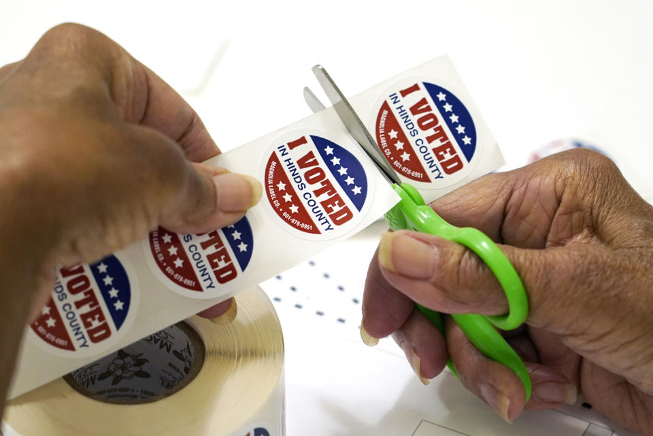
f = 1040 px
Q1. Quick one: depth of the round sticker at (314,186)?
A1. approx. 0.432 meters

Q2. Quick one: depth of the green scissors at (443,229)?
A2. approx. 0.415 meters

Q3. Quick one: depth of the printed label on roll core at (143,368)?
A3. approx. 0.451 meters

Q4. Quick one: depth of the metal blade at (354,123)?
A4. approx. 0.439 meters

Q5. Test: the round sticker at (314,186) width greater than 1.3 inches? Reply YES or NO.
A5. YES

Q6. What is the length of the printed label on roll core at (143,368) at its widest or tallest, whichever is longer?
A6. approx. 0.057 meters

